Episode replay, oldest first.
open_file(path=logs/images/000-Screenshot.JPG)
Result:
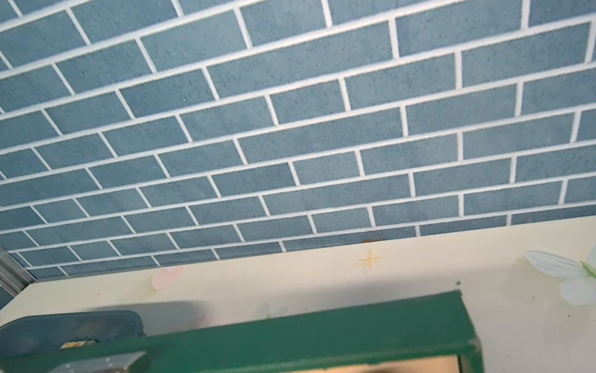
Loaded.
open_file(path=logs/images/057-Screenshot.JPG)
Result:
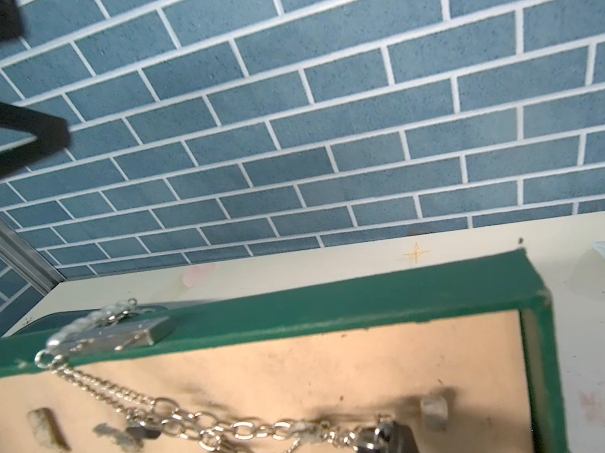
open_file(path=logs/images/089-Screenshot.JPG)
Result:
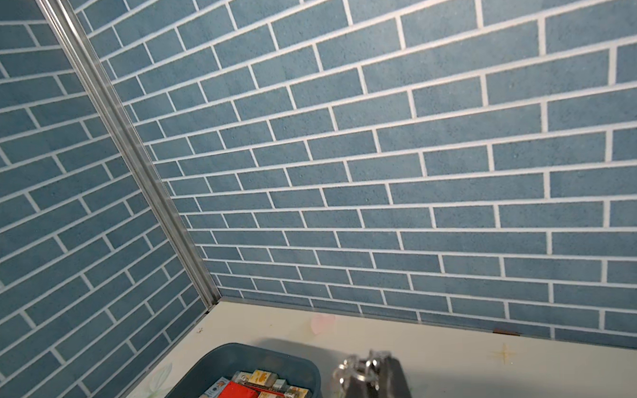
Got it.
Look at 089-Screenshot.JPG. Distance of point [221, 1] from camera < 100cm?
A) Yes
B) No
A
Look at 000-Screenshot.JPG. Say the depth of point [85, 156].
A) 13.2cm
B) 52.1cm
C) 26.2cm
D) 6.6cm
B
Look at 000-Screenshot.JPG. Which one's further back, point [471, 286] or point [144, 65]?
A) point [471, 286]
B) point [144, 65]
B
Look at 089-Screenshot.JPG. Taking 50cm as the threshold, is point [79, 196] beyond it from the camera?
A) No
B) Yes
B
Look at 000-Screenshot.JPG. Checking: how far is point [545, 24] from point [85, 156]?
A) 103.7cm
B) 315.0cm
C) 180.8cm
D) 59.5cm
D
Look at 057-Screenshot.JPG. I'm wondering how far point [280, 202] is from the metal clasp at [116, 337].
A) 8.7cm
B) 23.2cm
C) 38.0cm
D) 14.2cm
C
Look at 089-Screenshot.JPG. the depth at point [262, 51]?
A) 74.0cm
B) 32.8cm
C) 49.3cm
C
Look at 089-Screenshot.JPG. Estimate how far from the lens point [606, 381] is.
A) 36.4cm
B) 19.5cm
A
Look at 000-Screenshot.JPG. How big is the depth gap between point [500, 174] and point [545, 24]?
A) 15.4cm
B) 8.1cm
B
